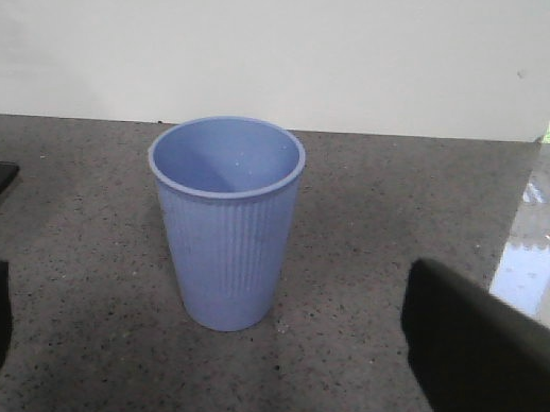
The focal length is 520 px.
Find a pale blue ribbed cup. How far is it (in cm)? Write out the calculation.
Position in the image: (227, 171)
Edge pixels: (217, 117), (264, 314)
Size in pixels = sqrt((264 - 217)^2 + (314 - 117)^2) = 203 px
Real size: about 11.9 cm
Distance = focal length * real size / size in pixels = 520 * 11.9 / 203 = 30.5 cm
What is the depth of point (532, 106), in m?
0.467
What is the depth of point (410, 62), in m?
0.459
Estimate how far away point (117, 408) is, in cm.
26.6
